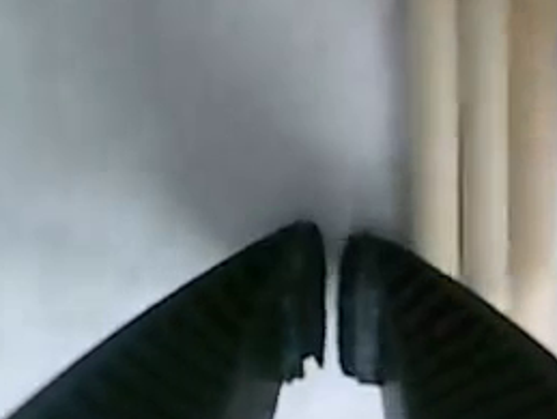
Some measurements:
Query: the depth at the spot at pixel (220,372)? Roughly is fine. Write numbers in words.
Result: eleven centimetres
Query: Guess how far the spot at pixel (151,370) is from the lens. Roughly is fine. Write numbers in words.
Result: eleven centimetres
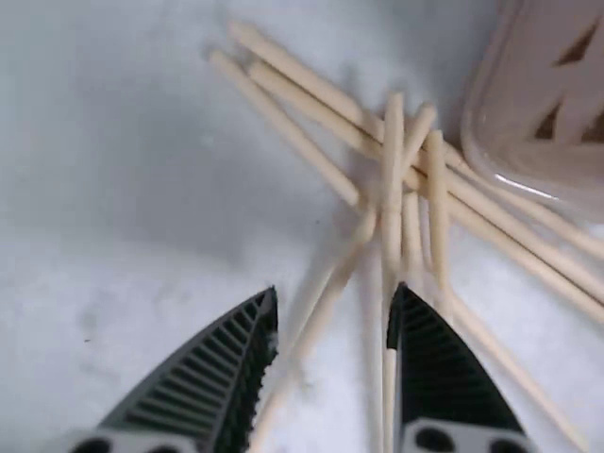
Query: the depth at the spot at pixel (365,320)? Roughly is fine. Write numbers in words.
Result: fifteen centimetres
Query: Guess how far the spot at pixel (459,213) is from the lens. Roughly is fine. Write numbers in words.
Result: fourteen centimetres
